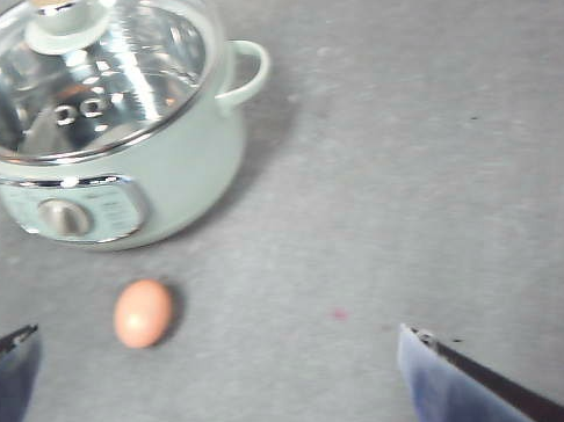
**Once the photo is flipped left to right, which side of the frame holds the egg at [143, 315], right or left?**
right

**If the camera rolled a half turn around its lens axis, which side of the image would the lid be on, right or left?**
right

**Sliding the lid straight sideways out of the frame, which way is the shorter trip, left or right?**
left

